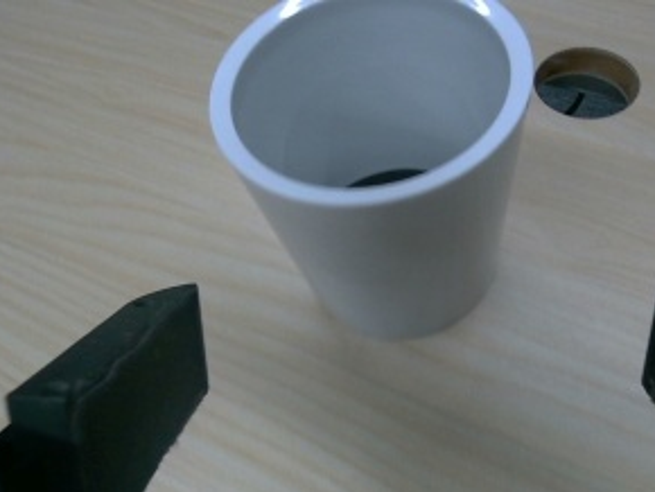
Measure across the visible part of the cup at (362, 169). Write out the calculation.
Actual span ≈ 7.0 cm
Opposite edges: (236, 169), (511, 169)
Span in the image = 511 - 236 = 275 px
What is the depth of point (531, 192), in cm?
21.7
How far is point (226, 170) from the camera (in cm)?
24.7
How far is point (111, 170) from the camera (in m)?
0.258
